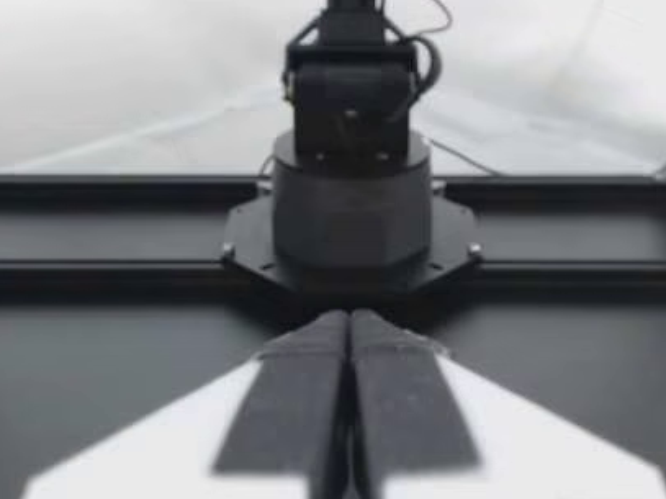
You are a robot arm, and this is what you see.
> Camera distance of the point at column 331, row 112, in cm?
66.7
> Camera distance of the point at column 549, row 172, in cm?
102.6
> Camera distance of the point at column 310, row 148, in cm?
70.1
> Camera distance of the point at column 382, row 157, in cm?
71.2
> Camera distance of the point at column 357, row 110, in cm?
66.4
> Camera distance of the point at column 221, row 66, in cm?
109.0
